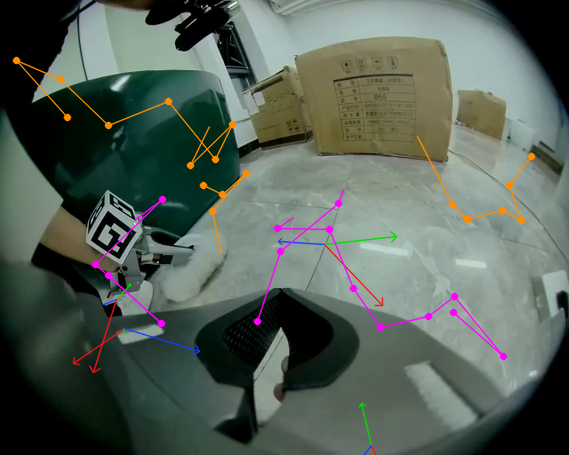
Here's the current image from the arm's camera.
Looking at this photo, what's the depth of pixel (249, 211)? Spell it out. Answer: Three hundred ninety-eight millimetres
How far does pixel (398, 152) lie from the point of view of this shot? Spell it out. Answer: Three hundred seventy-eight millimetres
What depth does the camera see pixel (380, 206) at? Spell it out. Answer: Two hundred fifty-eight millimetres
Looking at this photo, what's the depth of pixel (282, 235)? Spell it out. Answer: Two hundred eighty-eight millimetres
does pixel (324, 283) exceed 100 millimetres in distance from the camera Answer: Yep
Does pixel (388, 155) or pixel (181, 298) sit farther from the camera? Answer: Pixel (388, 155)
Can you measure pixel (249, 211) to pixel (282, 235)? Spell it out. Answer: One hundred fifty-nine millimetres
